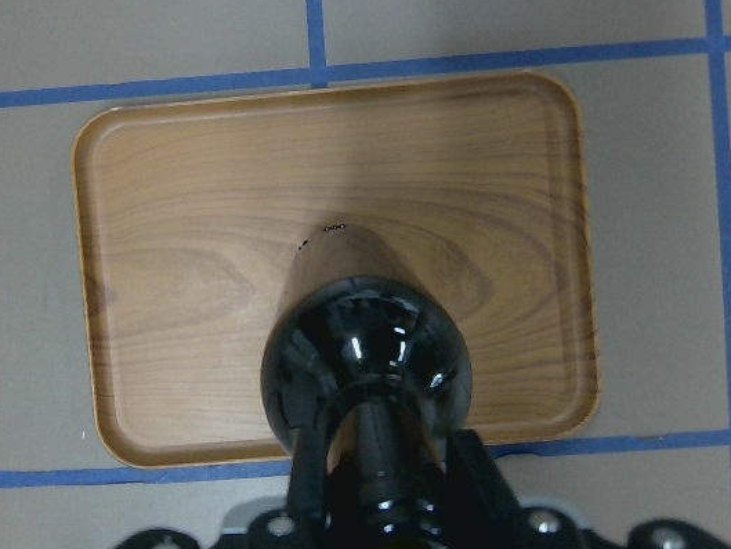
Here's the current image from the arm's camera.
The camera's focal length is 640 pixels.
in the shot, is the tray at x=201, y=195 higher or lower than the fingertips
Higher
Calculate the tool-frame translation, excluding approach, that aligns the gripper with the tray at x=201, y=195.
9.8 cm left and 5.9 cm up
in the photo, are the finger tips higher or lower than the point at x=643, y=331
Lower
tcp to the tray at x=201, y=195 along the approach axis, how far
Approx. 24.7 cm
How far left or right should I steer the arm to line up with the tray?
9.8 cm left
